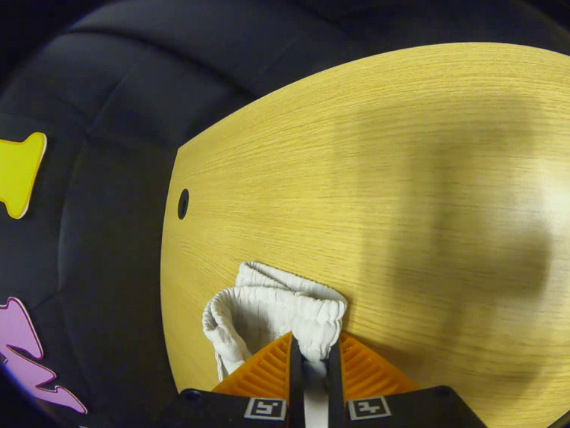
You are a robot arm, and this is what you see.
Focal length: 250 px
- Between pixel 171,73 and the gathered elastic waist at 276,308, what's the distance in millimetres?
= 537
- Please tell me whether pixel 405,209 or the gathered elastic waist at 276,308 is farther from the camera.
= gathered elastic waist at 276,308
- Estimate the camera's range to pixel 251,62. I need it in millimetres.
= 398
- which is nearer, pixel 375,229 or pixel 204,208
= pixel 375,229
- What's the camera's distance to pixel 171,73 in millimetres?
= 385
- How much distance separates the camera from pixel 391,355 in millimetres?
= 115
- In this photo, does pixel 324,217 lie less than 70 mm from the point the shot was taken from? Write 1 for yes and 0 for no.
= 0
